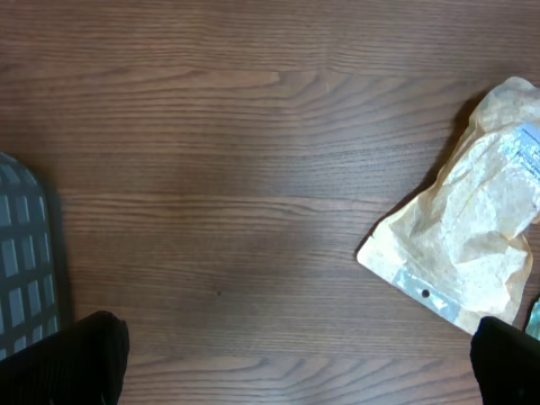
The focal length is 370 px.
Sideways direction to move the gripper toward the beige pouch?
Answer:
Right
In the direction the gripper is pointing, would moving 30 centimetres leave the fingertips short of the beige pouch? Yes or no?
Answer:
No
